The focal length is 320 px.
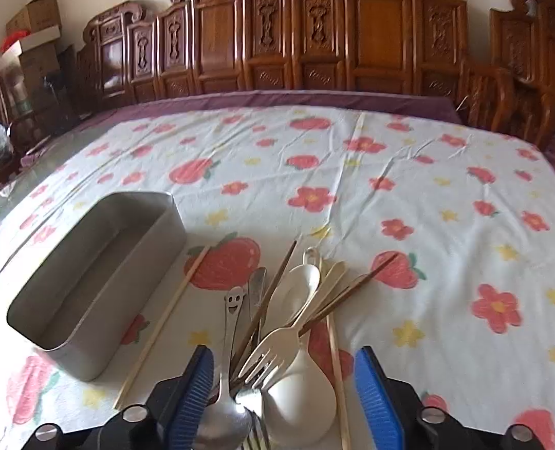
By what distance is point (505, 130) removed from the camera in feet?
1.948

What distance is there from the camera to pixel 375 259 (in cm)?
29.6

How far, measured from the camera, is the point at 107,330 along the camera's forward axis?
23.1 cm

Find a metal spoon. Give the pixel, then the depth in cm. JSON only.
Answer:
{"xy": [224, 422], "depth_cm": 15.2}

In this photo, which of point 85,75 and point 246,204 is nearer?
point 246,204

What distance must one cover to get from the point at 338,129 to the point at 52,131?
5.794 ft

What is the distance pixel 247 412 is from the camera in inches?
6.64

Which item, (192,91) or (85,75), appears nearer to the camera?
(192,91)

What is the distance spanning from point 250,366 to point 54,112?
2000mm

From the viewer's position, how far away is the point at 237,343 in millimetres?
239

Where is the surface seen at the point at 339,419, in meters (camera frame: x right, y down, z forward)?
(0.042, 0.130, 0.180)

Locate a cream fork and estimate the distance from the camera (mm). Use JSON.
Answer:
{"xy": [271, 345], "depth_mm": 197}

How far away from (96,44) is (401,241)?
202.3cm

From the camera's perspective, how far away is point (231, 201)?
0.401 meters

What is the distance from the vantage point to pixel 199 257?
0.321 metres

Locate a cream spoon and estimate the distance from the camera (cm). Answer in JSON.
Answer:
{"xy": [301, 402], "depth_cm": 17.6}

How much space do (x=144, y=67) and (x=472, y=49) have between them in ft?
5.043

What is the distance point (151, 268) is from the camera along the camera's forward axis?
0.288 metres

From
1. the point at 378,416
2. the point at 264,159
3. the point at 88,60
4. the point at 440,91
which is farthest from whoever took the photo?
the point at 88,60

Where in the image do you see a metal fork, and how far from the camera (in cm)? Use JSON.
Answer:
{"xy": [258, 437], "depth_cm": 16.6}

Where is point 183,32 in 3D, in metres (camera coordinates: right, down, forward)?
(-0.454, -0.966, 1.298)
